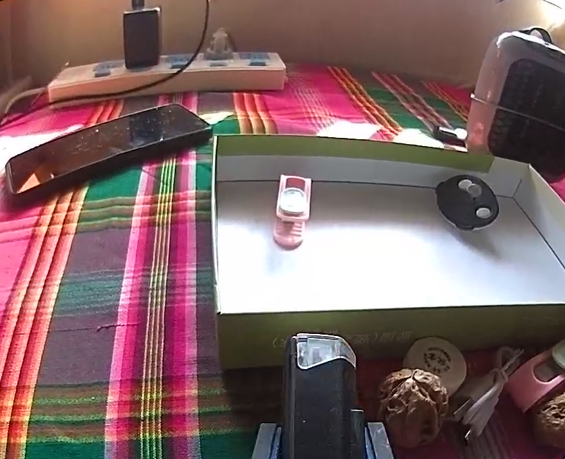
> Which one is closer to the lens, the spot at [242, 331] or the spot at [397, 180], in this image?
Should be the spot at [242, 331].
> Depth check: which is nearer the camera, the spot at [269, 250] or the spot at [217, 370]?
The spot at [217, 370], I think.
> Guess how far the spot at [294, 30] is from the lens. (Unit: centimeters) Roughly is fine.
Looks like 54 centimetres.
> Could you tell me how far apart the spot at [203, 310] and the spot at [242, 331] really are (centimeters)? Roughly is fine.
5 centimetres
